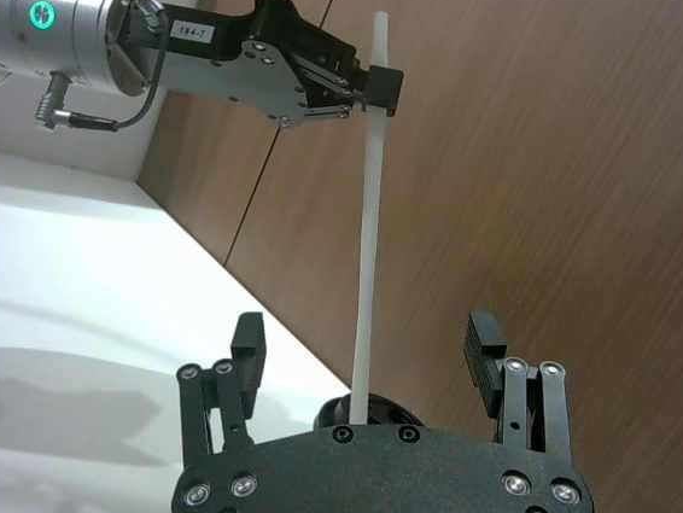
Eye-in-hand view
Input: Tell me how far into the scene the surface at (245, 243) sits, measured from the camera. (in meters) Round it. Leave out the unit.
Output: 0.96
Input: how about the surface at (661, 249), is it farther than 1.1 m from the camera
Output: no
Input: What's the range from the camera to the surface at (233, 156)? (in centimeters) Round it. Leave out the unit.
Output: 104
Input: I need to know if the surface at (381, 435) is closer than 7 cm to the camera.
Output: no
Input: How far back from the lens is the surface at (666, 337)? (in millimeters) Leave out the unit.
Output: 439
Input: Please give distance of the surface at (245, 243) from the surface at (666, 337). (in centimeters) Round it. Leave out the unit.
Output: 72
